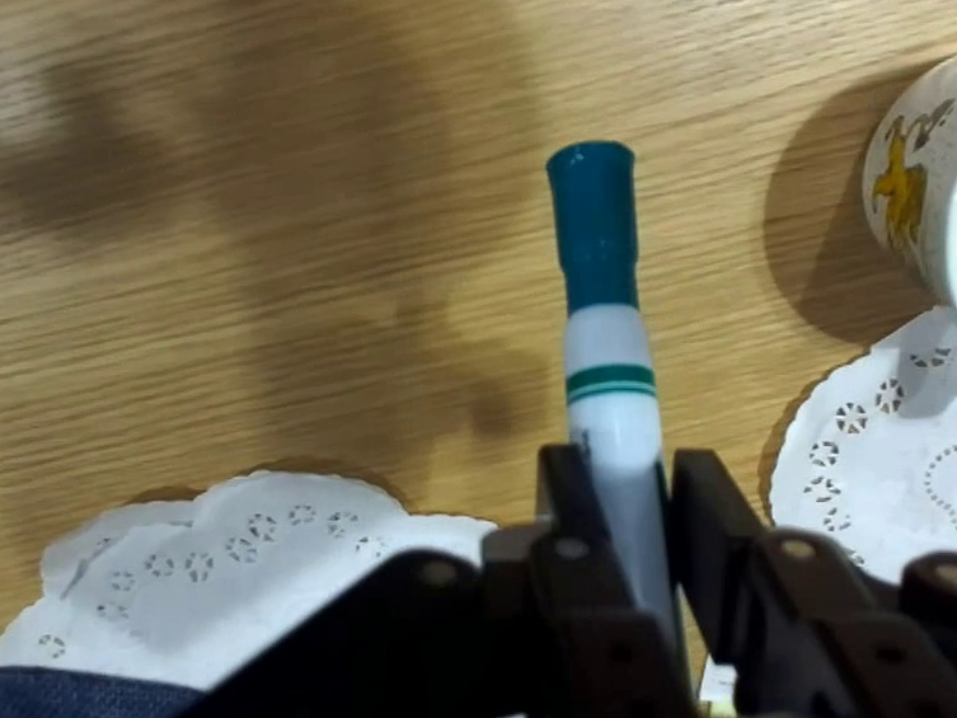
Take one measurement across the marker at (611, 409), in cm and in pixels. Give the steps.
Real size ~ 1.7 cm
Edge pixels: (568, 414), (657, 405)
Size in pixels = sqrt((657 - 568)**2 + (414 - 405)**2) = 89 px
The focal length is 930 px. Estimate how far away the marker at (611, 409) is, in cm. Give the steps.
Depth = focal length * real size / size in pixels = 930 * 1.7 / 89 = 17.8 cm
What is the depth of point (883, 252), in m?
0.33
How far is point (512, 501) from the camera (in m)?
0.37
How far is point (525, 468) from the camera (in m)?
0.36
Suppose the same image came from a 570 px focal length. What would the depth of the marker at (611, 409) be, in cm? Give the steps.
Depth = focal length * real size / size in pixels = 570 * 1.7 / 89 = 10.9 cm
